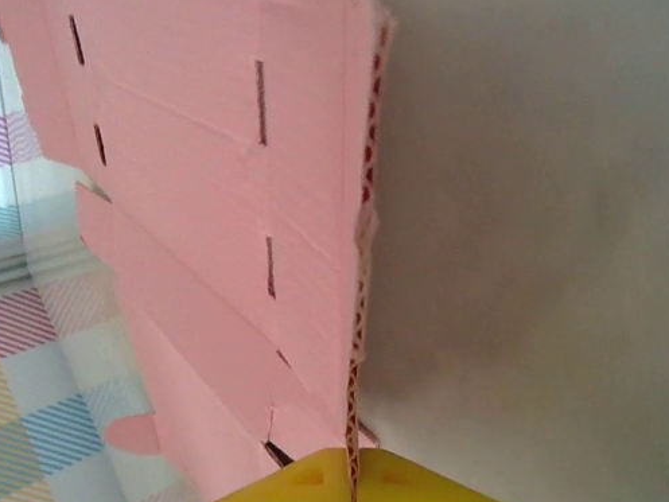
Question: farther from camera: the surface at (264, 341) or the surface at (353, 94)?
A. the surface at (264, 341) B. the surface at (353, 94)
Answer: A. the surface at (264, 341)

Question: 600 mm — is the surface at (128, 357) closer than that to the camera?
A. No B. Yes
Answer: B. Yes

Question: Distance of the paper box at (190, 183) from the lens?
A. 178 mm B. 103 mm
Answer: A. 178 mm

